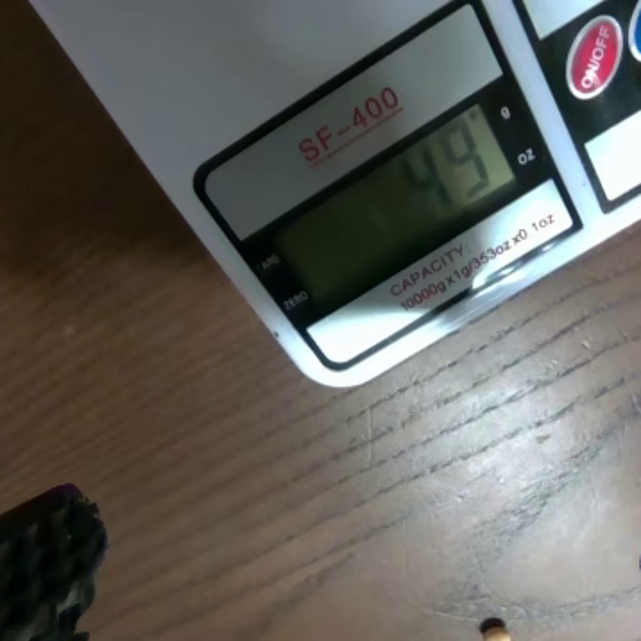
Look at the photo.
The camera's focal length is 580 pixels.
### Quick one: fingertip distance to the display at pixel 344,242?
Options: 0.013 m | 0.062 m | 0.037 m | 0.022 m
0.062 m

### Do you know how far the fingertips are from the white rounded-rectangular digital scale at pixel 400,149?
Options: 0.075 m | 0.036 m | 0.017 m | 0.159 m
0.075 m

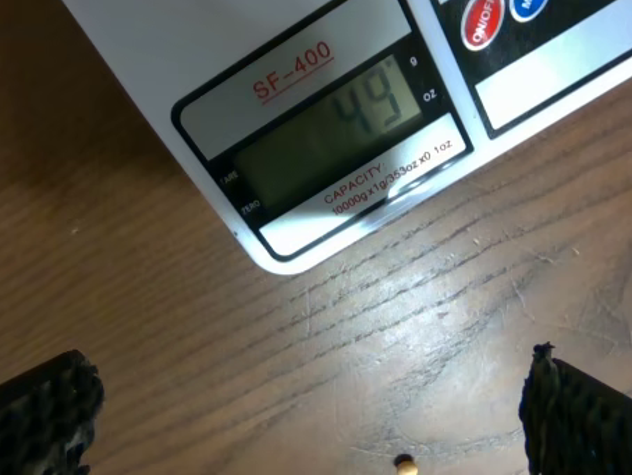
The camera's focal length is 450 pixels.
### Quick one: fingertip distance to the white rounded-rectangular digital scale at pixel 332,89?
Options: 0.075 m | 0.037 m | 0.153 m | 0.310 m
0.075 m

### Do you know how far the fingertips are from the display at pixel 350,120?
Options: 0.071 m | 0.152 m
0.071 m

